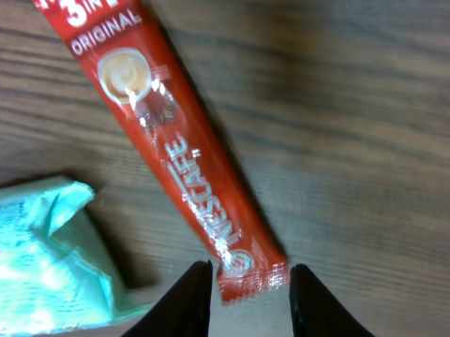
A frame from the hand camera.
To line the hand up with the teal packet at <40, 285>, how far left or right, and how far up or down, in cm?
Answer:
8.7 cm left; 2.5 cm down.
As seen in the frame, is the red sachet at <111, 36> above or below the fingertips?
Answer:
Above.
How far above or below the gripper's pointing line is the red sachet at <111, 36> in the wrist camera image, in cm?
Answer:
6.9 cm up.
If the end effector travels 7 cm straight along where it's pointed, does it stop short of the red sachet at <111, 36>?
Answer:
No.
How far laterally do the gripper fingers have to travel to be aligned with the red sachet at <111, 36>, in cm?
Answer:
4.5 cm left.
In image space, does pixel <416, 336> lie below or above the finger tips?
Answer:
Below.
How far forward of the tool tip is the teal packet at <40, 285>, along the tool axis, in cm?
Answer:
About 2.0 cm.
